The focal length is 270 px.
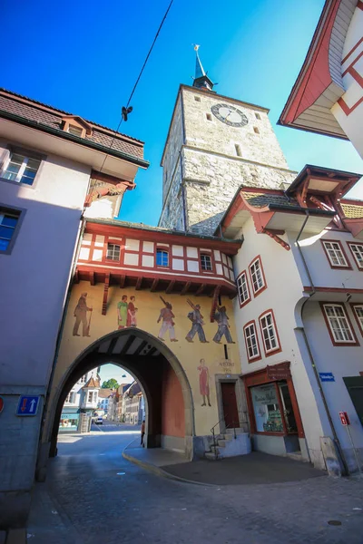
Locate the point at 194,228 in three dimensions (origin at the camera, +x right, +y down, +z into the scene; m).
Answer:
(0.96, -3.21, 19.84)

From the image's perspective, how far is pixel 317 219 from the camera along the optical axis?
35.7 ft

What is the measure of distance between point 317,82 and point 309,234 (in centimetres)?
584

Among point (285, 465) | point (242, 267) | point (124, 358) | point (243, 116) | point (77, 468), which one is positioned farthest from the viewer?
point (243, 116)

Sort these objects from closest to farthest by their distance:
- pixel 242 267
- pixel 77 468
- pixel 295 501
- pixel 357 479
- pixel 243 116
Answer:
pixel 295 501
pixel 357 479
pixel 77 468
pixel 242 267
pixel 243 116

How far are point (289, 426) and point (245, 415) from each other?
8.80 ft

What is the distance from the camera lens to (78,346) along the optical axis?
11.5 m

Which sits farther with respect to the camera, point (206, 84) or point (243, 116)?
point (206, 84)

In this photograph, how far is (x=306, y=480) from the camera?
7.02 meters

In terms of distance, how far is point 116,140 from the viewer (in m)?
10.5

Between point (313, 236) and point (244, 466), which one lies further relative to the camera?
point (313, 236)

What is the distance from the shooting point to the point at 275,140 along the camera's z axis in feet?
97.6

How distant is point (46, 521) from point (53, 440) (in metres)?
10.7

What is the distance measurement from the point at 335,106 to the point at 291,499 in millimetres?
9290

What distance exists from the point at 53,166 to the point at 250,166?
20.4 meters

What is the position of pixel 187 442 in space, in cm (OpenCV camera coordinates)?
(26, 736, 1176)

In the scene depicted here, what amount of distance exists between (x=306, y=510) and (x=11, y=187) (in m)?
10.9

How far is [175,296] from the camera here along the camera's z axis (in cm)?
1406

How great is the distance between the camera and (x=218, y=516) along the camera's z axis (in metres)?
5.06

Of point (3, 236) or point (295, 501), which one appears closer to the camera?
point (295, 501)

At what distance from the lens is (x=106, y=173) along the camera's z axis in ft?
35.5

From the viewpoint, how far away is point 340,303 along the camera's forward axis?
10.8 meters

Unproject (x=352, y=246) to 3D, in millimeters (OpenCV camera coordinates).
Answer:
(7391, -1117, 11742)
